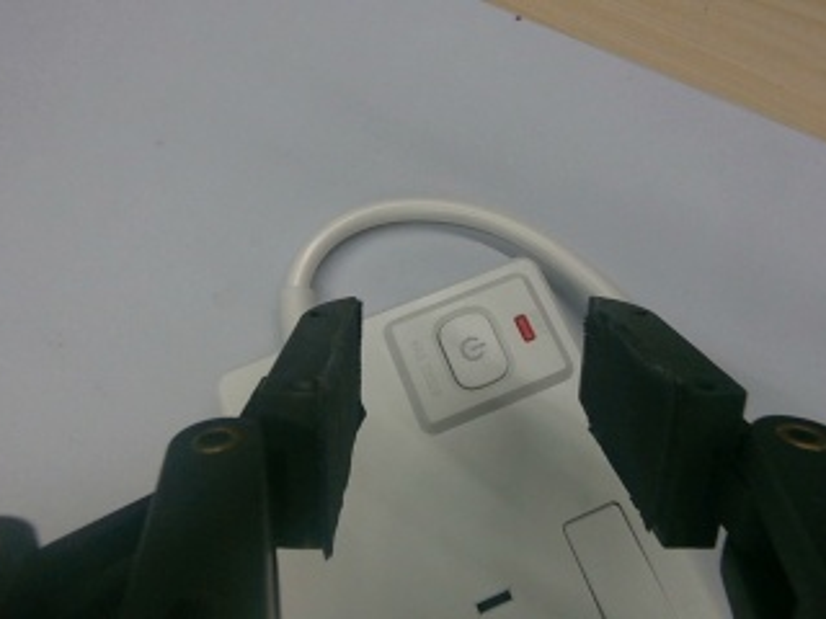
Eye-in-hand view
Q1. Is the power button at (471, 346)'s width bigger than 24 mm? Answer yes or no.
A1. No.

Q2. What's the straight distance from the power strip at (494, 532) over to the power button at (471, 346)? No need to be exact.
A2. 41 mm.

